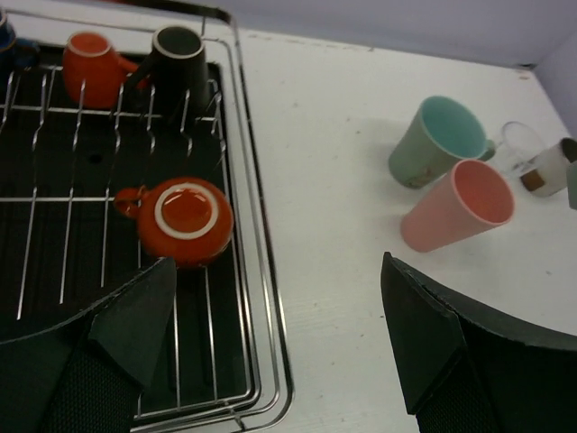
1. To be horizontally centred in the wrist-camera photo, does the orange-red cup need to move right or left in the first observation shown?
Left.
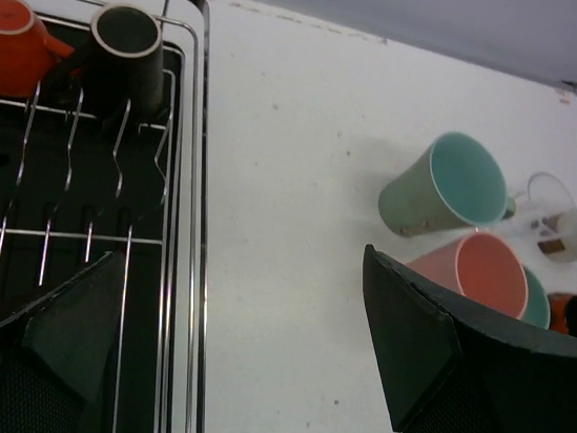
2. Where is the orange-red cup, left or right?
Left.
